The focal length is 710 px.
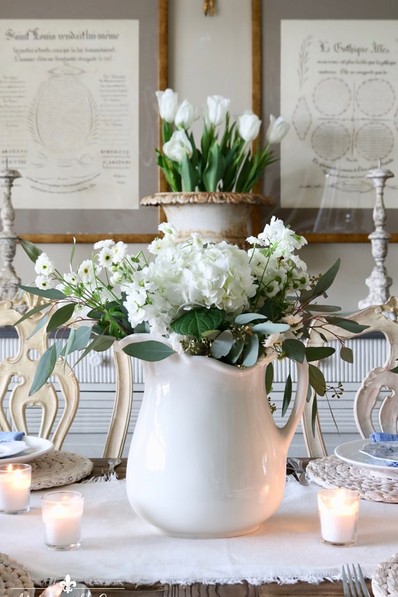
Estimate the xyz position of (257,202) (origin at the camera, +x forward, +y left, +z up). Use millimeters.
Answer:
(2077, -173, 282)

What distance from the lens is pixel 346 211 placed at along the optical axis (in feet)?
7.76

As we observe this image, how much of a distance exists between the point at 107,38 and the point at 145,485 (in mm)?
1889

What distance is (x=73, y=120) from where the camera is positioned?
93.6 inches

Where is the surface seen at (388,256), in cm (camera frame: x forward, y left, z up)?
(240, -65, 14)

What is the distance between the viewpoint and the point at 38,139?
2377 millimetres

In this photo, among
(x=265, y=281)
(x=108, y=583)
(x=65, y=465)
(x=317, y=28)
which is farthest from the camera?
(x=317, y=28)

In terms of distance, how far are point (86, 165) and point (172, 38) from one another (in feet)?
1.67

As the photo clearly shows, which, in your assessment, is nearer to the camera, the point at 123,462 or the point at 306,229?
the point at 123,462

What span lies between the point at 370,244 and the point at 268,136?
1.70 ft

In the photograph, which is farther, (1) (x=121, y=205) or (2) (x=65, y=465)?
(1) (x=121, y=205)

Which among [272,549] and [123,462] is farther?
[123,462]

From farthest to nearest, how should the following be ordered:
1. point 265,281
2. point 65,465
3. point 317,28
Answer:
point 317,28, point 65,465, point 265,281

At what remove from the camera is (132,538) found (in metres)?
0.83

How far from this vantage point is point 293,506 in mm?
962

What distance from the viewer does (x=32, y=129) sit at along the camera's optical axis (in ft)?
7.80

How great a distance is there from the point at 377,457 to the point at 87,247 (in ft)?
5.05

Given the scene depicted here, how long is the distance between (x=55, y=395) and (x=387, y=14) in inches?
66.4

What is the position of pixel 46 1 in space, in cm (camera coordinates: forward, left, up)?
(236, 51, 99)

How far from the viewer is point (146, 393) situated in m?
0.87

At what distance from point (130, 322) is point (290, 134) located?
1.68 meters

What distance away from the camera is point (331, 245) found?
2388 millimetres

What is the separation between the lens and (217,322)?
786mm
